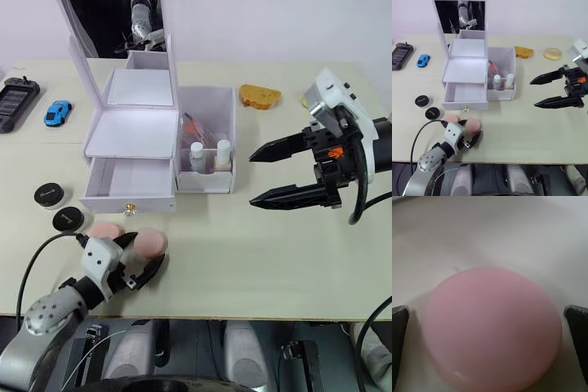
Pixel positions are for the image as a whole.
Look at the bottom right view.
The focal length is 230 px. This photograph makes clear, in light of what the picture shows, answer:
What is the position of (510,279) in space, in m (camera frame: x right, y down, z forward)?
(0.008, -0.006, 0.097)

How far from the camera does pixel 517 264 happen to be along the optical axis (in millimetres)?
121

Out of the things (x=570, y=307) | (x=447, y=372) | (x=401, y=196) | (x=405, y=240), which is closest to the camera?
(x=447, y=372)

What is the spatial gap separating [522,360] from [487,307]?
0.02 meters

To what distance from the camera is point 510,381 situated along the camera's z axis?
7.3 cm

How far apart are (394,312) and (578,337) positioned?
0.07m

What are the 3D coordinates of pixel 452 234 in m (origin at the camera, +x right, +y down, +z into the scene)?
(-0.022, -0.035, 0.134)

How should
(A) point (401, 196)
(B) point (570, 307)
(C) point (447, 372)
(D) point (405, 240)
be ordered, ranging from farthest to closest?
(A) point (401, 196) → (D) point (405, 240) → (B) point (570, 307) → (C) point (447, 372)

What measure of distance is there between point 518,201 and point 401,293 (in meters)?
0.10

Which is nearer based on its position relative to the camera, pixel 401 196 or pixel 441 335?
pixel 441 335

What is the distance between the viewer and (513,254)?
126 mm

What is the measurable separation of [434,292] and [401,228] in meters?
0.06

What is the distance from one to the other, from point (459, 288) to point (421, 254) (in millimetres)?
42

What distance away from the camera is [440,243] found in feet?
0.42

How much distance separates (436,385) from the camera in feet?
0.26

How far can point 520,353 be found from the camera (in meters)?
0.08

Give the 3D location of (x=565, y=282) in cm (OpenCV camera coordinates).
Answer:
(3.6, -0.6, 11.4)

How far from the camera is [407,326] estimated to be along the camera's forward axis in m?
0.09

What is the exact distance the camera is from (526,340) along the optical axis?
8.2 cm

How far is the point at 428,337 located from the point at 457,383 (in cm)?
1.9

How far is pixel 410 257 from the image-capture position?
0.12 m

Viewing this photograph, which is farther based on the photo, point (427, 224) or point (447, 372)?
point (427, 224)
